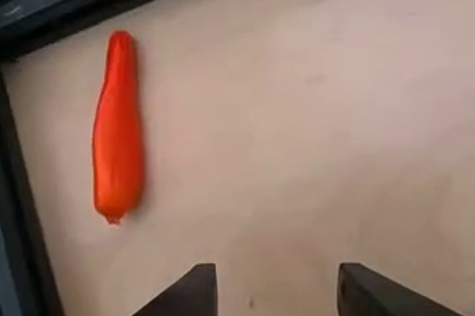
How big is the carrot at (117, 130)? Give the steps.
Physical size: about 5.7 cm
Endpoints: (117, 31), (117, 222)
Size in pixels = 222 - 31 = 191 px
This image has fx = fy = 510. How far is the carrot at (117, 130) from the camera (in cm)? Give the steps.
Distance from the camera = focal length * physical size / size in pixels = 510 * 5.7 / 191 = 15.2 cm
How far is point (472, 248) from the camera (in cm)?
13.3
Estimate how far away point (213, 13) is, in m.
0.15
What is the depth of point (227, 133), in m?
0.15
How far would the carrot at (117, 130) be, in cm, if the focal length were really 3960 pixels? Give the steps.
Distance from the camera = focal length * physical size / size in pixels = 3960 * 5.7 / 191 = 118.2 cm
